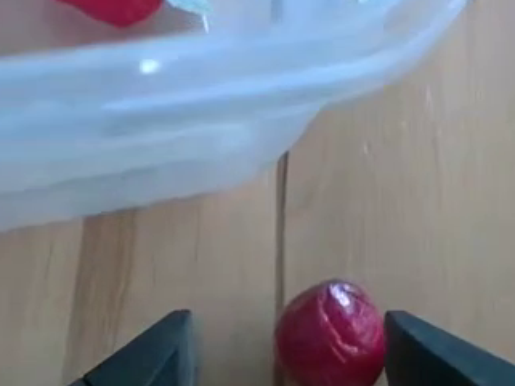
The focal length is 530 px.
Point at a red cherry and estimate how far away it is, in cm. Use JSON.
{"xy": [331, 338], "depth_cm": 9.6}
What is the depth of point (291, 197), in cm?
12.3
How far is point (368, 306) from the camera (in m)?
0.10
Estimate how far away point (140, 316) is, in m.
0.11
